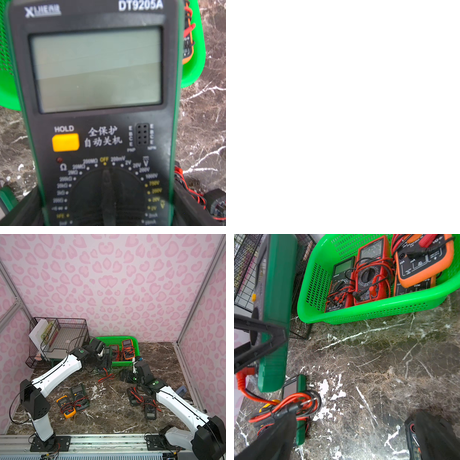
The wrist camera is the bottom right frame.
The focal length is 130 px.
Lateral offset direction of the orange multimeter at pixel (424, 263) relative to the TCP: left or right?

Right

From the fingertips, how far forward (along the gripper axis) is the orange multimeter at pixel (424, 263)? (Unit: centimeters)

Approximately 15.6 cm

